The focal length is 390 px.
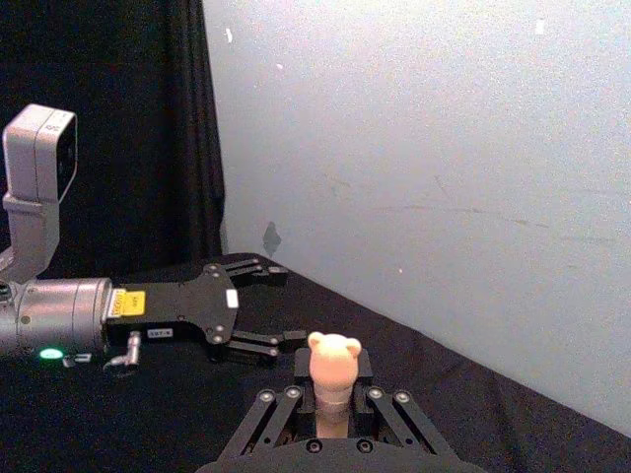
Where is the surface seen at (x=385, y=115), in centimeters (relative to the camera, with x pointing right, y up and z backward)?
(9.5, 16.0, -51.2)

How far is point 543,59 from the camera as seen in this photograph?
1.168 ft

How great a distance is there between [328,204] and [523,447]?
414 millimetres

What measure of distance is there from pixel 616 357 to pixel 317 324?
1.095 ft

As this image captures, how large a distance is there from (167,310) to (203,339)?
0.037 metres

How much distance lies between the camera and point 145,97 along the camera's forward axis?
2.683ft

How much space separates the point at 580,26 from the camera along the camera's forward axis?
330mm

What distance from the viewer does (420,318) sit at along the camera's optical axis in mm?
525

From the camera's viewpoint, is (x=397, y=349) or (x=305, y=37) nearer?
(x=397, y=349)

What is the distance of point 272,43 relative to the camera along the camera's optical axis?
0.675m

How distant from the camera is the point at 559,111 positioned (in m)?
0.354

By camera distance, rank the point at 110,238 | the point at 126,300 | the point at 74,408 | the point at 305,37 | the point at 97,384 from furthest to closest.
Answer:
1. the point at 110,238
2. the point at 305,37
3. the point at 97,384
4. the point at 74,408
5. the point at 126,300

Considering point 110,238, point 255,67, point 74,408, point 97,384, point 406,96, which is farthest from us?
point 110,238

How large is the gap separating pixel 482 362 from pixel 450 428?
13.1 cm

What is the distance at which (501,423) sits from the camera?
1.192 feet

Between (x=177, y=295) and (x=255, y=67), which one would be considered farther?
(x=255, y=67)

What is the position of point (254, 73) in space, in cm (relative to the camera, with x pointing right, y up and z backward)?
(-11.0, 31.0, -73.3)

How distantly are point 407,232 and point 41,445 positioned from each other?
0.449 metres

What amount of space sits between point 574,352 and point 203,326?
1.164ft

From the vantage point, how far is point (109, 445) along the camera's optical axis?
13.33 inches

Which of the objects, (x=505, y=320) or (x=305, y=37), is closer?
(x=505, y=320)

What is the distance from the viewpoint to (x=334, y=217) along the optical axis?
62.9cm

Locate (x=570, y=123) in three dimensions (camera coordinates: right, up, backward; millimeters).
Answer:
(233, 103, -348)
